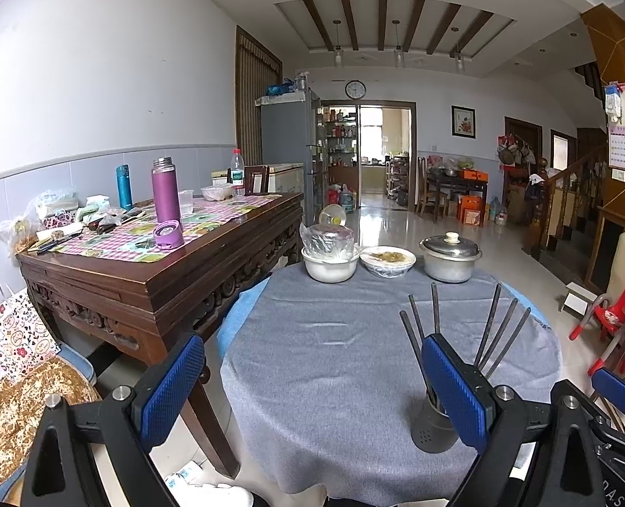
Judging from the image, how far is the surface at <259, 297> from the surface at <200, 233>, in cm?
24.0 centimeters
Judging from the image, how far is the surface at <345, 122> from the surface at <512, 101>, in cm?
344.4 centimeters
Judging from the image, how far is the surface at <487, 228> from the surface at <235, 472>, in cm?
446.6 centimeters
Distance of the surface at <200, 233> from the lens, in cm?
63.9 centimeters
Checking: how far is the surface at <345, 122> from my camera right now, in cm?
467.2 centimeters
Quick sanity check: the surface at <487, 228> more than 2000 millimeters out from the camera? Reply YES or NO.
YES
